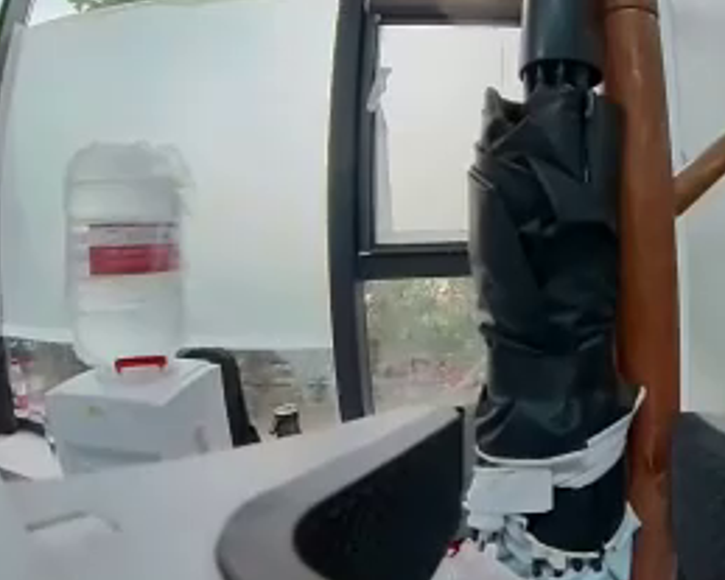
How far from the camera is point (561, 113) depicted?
126 millimetres

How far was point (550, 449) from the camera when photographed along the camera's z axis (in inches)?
5.21

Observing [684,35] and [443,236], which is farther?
[443,236]

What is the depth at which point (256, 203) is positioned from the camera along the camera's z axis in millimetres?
1458

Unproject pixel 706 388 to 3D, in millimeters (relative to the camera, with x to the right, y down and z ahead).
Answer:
(783, 282, 793)

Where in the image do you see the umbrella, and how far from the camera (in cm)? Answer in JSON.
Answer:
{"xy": [552, 256], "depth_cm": 12.7}

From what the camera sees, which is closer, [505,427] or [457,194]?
[505,427]

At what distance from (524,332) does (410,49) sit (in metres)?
1.355

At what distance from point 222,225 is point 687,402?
4.959 ft

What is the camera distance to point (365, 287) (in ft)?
4.524

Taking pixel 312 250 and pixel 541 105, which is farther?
pixel 312 250

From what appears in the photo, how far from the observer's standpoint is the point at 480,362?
1.344 m

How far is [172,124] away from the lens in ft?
4.948

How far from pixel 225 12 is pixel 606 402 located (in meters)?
1.747

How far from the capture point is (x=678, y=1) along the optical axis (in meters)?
0.707

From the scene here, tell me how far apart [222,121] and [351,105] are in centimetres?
48.1

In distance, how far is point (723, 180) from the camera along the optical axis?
641 millimetres

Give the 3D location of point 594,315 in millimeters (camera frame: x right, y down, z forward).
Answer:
(75, 11, 129)
